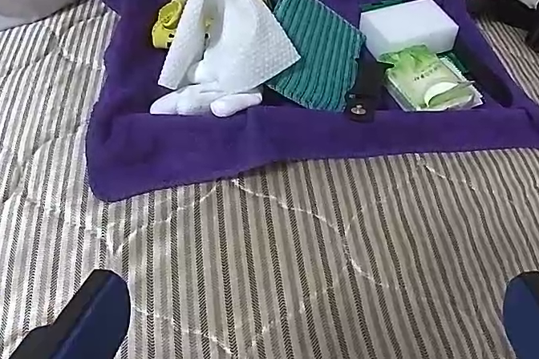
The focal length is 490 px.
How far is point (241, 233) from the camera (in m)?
0.315
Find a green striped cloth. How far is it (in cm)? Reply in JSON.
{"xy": [318, 49], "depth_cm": 39.1}
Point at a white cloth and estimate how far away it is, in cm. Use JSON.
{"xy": [229, 41], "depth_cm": 34.6}
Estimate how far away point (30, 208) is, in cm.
29.6
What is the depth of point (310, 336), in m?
0.274
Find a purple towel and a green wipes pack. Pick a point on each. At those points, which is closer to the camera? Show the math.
Purple towel: at (245, 145), depth ~ 32.3 cm
Green wipes pack: at (426, 81), depth ~ 39.0 cm
Compare the depths: 32.3 < 39.0
Closer to the camera: purple towel
